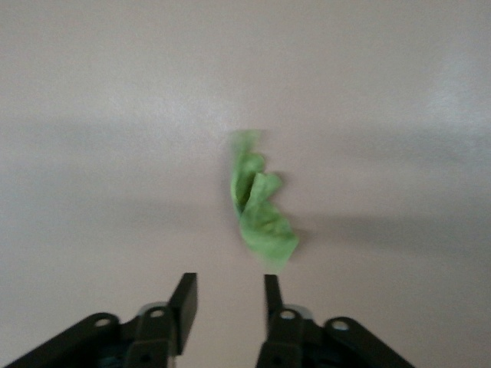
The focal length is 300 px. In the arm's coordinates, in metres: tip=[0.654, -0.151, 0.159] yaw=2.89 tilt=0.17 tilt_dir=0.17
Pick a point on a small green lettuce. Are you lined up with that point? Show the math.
Small green lettuce: at (259, 208)
Going straight down, the gripper lands at: (259, 225)
Error right in the image ≈ 0.001 m
Error up in the image ≈ 0.020 m
Image right, in the arm's axes = (cos(yaw), sin(yaw)) = (cos(2.89), sin(2.89)) = (-0.969, 0.249)
Image up, in the arm's axes = (-sin(yaw), cos(yaw)) = (-0.249, -0.969)
Move = error right × image right + error up × image up = 0.001 × (-0.969, 0.249) + 0.020 × (-0.249, -0.969) = (-0.006, -0.019) m
New position = tip + move = (0.654, -0.151) + (-0.006, -0.019) = (0.648, -0.170) m
Length of the move = √((-0.006)² + (-0.019)²) = 0.01992 m
Lined up (within 0.02 m)? 0.01992 < 0.02, so yes
